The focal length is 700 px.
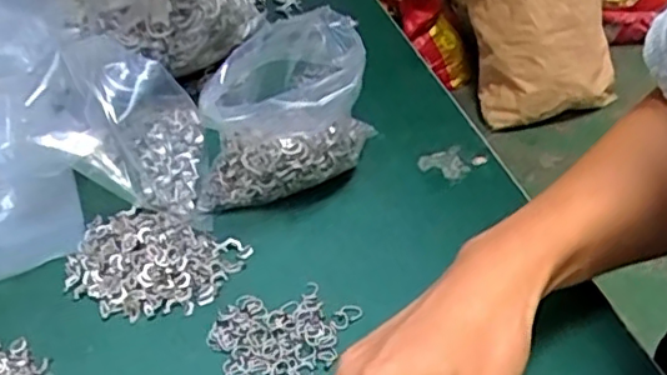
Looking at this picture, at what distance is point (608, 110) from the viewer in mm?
1797

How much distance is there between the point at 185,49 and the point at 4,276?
215mm

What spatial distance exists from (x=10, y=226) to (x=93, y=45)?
14.0cm

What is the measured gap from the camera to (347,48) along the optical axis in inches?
17.98

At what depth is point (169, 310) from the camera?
0.41 metres

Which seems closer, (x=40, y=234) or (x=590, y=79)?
(x=40, y=234)

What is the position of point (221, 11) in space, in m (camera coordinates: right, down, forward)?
(-0.089, -0.140, 0.561)

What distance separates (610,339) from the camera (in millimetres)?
366

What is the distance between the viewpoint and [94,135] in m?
0.50

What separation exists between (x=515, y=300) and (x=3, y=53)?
0.53m

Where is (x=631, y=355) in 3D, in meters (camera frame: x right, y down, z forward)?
(0.152, 0.086, 0.358)

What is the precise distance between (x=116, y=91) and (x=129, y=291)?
0.530 ft

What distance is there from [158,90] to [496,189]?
25.8cm

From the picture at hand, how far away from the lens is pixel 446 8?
6.206 feet

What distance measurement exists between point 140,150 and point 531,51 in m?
1.31

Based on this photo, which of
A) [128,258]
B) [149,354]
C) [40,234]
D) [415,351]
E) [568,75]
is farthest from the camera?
[568,75]

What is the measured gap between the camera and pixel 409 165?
48.9 centimetres

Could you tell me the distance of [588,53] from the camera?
65.81 inches

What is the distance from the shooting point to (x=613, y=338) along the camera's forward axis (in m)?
0.37

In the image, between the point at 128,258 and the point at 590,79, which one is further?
the point at 590,79

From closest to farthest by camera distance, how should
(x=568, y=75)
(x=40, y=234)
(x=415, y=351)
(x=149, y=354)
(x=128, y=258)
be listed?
(x=415, y=351) → (x=149, y=354) → (x=128, y=258) → (x=40, y=234) → (x=568, y=75)

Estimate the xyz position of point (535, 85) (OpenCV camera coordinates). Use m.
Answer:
(0.474, -0.239, 1.665)

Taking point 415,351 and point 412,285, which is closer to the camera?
point 415,351
